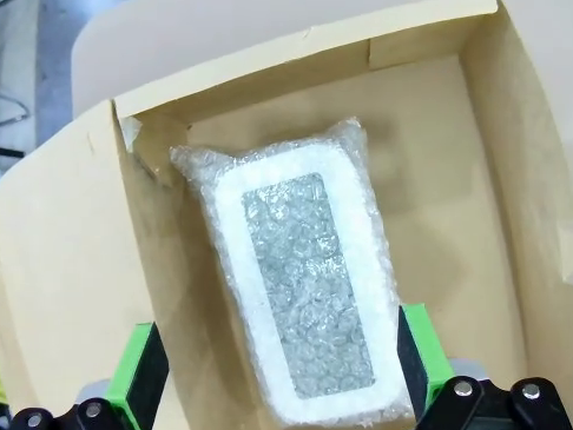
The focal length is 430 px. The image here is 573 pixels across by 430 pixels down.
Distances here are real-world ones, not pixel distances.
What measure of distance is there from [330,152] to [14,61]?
165.2cm

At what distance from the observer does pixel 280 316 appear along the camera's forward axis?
0.202m

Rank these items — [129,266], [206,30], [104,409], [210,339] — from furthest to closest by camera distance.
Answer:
[206,30]
[210,339]
[129,266]
[104,409]

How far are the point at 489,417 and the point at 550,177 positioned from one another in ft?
0.410

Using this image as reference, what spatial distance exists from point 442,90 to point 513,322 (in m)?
0.149

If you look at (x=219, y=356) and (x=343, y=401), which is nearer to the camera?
(x=343, y=401)

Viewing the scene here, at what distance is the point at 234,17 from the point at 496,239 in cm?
21.8

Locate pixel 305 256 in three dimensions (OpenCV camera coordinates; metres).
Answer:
(0.009, 0.019, 0.200)

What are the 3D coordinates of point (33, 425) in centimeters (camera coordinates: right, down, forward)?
(-6.4, 5.5, 8.7)

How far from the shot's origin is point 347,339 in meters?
0.199

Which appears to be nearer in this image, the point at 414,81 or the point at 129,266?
the point at 129,266

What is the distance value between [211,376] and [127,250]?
0.083 m

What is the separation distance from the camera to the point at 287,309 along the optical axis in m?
0.201

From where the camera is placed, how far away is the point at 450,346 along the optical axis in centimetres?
24.4

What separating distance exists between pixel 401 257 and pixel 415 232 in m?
0.017

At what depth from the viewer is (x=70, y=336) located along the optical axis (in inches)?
8.56

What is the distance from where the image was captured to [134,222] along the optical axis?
0.615 ft

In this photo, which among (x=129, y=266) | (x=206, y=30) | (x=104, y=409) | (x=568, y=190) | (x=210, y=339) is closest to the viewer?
(x=104, y=409)

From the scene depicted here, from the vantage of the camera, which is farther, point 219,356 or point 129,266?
point 219,356

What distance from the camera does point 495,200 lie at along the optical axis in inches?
9.25

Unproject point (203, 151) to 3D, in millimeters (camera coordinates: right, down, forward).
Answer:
(-41, -31, 207)

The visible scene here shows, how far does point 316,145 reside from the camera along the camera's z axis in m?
0.199

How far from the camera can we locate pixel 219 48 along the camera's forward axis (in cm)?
26.5
